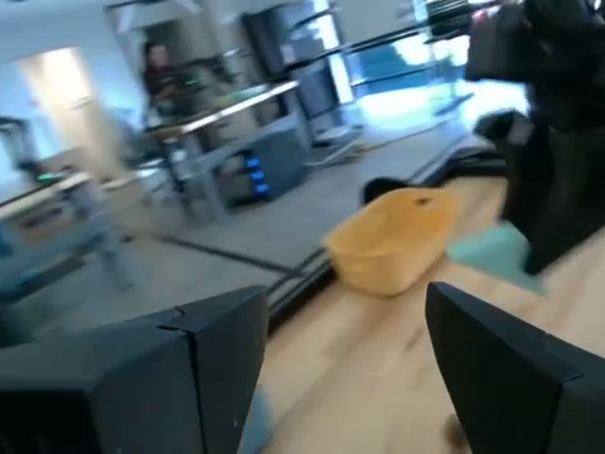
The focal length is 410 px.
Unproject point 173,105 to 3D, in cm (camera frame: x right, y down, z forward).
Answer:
(-109.7, -103.3, 348.3)

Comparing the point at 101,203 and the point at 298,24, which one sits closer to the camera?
the point at 101,203

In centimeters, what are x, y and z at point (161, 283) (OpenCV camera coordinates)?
(-95.1, 38.0, 276.9)

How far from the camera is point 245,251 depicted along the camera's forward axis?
9.252 ft

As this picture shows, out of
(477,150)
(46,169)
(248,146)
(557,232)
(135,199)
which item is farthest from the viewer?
(135,199)

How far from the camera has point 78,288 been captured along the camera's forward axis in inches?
122.64

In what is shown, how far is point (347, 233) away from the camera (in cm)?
49.4

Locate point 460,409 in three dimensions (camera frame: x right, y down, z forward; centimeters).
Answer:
(3.4, 3.9, 8.7)

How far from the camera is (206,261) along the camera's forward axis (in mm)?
2872

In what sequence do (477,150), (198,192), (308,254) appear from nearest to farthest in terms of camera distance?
(477,150) → (308,254) → (198,192)

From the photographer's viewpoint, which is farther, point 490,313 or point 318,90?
point 318,90

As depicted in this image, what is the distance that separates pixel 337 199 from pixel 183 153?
1401 millimetres

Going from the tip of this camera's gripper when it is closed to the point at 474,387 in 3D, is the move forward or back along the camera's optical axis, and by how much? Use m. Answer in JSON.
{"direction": "back", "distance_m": 0.029}

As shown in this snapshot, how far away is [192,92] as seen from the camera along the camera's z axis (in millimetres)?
3473

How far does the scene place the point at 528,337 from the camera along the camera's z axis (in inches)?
2.83

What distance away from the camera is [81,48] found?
383.8 centimetres

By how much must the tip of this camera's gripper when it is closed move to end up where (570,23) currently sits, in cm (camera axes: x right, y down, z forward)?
(11.0, -11.2, 7.3)

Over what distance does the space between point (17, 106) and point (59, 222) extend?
1491mm

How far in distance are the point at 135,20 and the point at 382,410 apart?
4.415m

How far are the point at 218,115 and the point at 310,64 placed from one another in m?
1.329

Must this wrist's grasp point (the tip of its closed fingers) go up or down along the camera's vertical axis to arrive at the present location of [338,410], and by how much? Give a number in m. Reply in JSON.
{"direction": "down", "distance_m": 0.128}

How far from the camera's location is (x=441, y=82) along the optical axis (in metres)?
4.330

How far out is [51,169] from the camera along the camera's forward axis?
2.825 meters

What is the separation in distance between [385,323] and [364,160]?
3.463 m

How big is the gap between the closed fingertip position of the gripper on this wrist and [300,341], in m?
0.327

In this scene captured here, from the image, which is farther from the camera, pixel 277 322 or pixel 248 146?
pixel 248 146

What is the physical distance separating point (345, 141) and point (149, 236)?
7.032 ft
